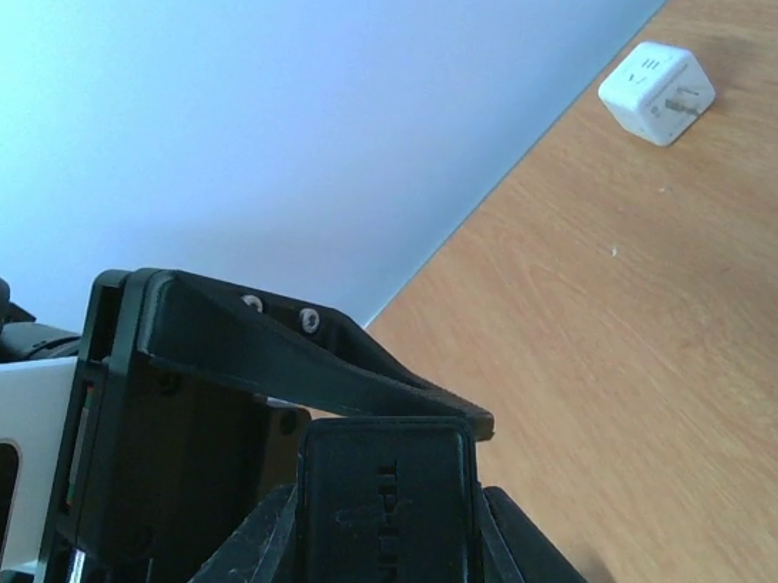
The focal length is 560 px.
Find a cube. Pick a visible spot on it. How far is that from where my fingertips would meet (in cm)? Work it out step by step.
Where the fingertips would meet: at (388, 513), depth ≈ 9.5 cm
Cube: at (660, 90), depth ≈ 42.5 cm
Forward = object depth − fingertip depth = 42.5 − 9.5 = 33.0 cm
Right of the fingertips ≈ 21.0 cm
Down from the fingertips ≈ -20.6 cm
Total distance = √(forward² + right² + down²) = √(33.0² + 21.0² + (-20.6)²) = 44.2 cm
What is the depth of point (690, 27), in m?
0.509
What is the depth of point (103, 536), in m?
0.125
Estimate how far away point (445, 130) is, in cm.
64.7
